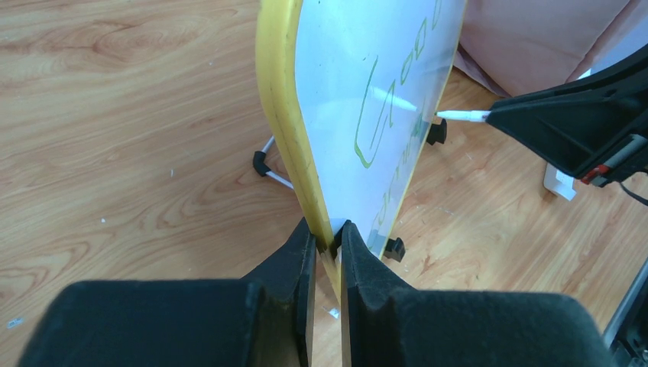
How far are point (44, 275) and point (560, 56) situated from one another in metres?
0.510

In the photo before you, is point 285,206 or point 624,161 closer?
point 624,161

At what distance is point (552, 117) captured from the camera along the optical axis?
0.250 metres

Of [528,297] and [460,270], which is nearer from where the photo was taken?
[528,297]

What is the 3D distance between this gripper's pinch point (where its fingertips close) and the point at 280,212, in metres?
0.169

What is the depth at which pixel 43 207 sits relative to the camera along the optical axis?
0.249 metres

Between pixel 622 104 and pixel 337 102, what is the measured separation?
232 mm

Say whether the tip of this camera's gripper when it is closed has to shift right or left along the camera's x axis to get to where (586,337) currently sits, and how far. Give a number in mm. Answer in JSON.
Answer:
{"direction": "right", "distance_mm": 25}

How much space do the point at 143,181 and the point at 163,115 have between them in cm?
6.6

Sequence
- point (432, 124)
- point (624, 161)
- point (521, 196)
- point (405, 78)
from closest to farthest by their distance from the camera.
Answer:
point (405, 78), point (624, 161), point (432, 124), point (521, 196)

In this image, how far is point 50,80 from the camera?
0.280m

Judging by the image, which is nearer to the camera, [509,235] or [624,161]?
[624,161]

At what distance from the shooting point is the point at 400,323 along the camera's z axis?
0.036 meters

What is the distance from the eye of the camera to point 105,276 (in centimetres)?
24.8

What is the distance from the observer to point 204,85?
0.328 meters

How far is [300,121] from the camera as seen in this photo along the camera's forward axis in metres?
0.080

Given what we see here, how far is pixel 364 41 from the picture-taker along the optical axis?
106 mm

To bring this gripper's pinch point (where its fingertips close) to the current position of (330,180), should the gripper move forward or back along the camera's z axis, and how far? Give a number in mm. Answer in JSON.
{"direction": "back", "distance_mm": 39}

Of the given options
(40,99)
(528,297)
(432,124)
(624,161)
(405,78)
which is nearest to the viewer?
(528,297)

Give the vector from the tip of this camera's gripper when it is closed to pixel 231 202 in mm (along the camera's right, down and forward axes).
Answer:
(-89, -5, 151)

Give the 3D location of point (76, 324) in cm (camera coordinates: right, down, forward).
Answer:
(-2.5, 1.3, 3.2)

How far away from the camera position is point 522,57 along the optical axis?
0.384m

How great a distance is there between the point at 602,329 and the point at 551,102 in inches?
13.10

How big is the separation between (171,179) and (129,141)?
50 mm

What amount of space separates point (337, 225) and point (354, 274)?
46 mm

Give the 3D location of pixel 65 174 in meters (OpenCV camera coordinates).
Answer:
(-0.212, -0.010, 0.261)

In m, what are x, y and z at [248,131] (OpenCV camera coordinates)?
(-0.081, -0.055, 0.328)
